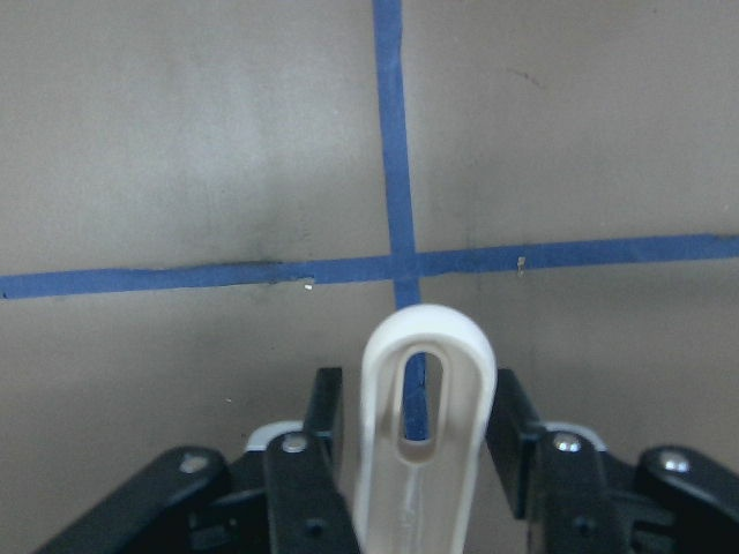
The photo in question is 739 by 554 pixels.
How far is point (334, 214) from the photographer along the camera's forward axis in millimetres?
208

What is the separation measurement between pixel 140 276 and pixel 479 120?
0.482ft

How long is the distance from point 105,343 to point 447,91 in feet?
0.555

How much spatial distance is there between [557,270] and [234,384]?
137mm

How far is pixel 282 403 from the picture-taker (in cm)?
21.8

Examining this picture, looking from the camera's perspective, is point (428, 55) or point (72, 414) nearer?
point (428, 55)

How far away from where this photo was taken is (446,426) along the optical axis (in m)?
0.143

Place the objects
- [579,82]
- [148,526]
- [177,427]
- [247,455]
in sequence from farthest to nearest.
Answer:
[177,427], [579,82], [247,455], [148,526]

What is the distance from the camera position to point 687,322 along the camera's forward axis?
0.686 ft

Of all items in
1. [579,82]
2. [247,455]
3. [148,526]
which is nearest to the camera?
[148,526]

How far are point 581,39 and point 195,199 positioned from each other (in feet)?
0.520

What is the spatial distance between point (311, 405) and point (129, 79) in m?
0.157

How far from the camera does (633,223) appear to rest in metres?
0.205

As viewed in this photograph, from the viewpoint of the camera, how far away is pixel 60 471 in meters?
0.225

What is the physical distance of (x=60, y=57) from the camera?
206 mm

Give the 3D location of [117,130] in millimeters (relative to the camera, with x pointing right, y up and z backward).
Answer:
(-101, 56, -208)

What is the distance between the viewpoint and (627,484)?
0.331ft

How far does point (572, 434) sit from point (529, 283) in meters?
0.111

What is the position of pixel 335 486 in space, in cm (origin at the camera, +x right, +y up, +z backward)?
(-0.7, -3.6, -9.0)

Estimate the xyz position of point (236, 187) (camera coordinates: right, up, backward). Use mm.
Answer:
(-54, 34, -209)

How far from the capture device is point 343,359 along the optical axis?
8.46 inches

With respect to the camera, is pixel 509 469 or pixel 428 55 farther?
pixel 428 55

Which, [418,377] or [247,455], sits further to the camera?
[418,377]
